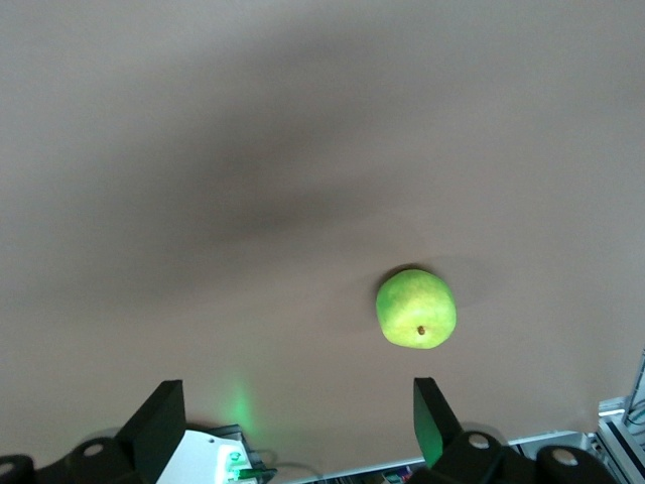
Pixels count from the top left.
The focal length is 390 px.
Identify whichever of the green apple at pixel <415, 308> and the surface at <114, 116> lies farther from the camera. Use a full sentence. Of the green apple at pixel <415, 308> and the surface at <114, 116>, the one farther from the camera is the green apple at pixel <415, 308>.
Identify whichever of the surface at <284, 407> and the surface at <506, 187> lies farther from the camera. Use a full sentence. Of the surface at <284, 407> and the surface at <506, 187>, the one farther from the camera is the surface at <284, 407>.
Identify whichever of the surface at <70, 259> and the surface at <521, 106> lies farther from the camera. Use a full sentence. Of the surface at <70, 259> and the surface at <521, 106>, the one farther from the camera is the surface at <70, 259>.
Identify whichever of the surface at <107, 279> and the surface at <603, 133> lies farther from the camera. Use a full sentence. Of the surface at <107, 279> and the surface at <603, 133>, the one farther from the camera is the surface at <107, 279>.
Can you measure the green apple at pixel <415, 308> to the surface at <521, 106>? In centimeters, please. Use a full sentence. The surface at <521, 106> lies at a distance from the green apple at pixel <415, 308> of about 20.0cm.
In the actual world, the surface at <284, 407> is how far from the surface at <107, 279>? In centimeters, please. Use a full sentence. From the surface at <284, 407> to the surface at <107, 279> it is 30.5cm.
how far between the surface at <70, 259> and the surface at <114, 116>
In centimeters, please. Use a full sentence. Going straight from the surface at <70, 259> to the surface at <114, 116> covers 17.2cm.
